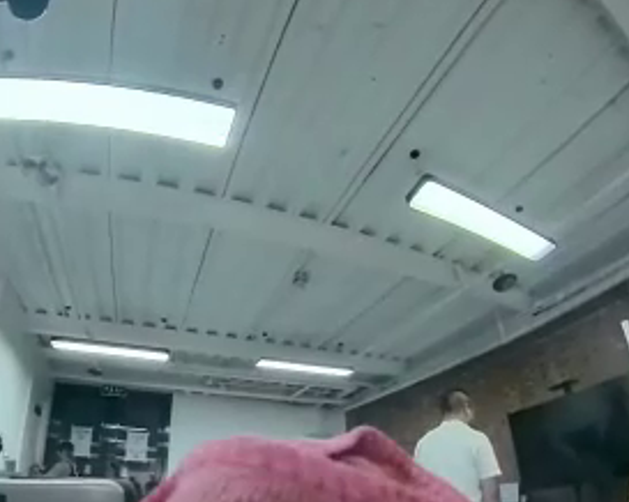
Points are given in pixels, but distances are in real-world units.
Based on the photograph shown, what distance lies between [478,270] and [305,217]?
178.0 cm

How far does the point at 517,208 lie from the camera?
8.604ft

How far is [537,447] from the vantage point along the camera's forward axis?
8.323 feet

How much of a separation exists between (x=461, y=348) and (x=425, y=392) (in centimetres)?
89.2

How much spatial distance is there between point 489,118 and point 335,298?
2117 mm

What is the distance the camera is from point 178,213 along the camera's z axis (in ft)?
7.011

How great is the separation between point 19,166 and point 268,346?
3.274 metres

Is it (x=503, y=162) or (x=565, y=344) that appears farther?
(x=565, y=344)

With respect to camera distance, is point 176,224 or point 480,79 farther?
point 176,224

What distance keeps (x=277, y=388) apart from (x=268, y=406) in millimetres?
299

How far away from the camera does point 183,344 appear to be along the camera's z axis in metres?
3.784

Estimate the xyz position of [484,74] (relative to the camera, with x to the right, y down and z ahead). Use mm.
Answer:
(894, -958, 1829)

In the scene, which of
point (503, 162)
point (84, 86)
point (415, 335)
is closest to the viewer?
point (84, 86)

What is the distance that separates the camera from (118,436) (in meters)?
3.619

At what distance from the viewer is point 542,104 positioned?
1952mm

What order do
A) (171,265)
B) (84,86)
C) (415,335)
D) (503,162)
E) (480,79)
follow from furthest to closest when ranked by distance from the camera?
(415,335)
(171,265)
(503,162)
(480,79)
(84,86)

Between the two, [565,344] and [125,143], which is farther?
[565,344]

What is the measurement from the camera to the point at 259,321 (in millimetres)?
3799

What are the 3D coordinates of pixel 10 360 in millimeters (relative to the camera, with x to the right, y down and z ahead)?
(-3015, 892, 2574)

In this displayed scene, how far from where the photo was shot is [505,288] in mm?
2712

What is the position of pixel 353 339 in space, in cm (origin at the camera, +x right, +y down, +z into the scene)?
(51.2, 109.2, 433.4)

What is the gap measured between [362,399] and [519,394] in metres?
2.313

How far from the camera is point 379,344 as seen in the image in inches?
171.55
